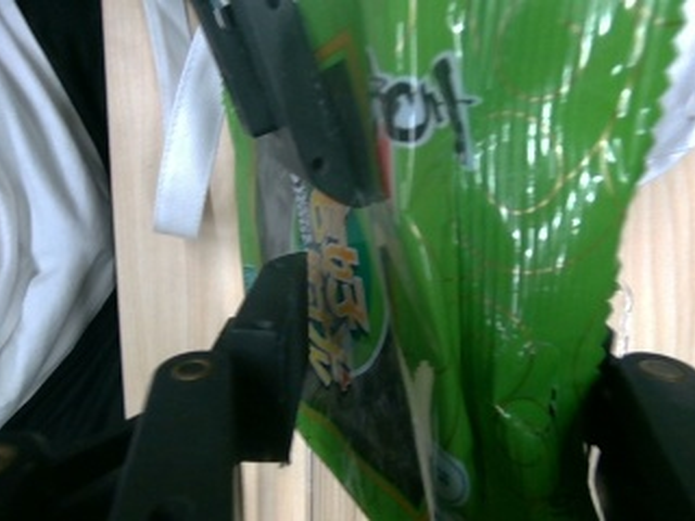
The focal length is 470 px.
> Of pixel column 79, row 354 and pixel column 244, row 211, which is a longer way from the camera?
Pixel column 79, row 354
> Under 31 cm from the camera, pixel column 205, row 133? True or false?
True
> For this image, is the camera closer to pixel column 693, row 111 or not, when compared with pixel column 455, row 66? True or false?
False
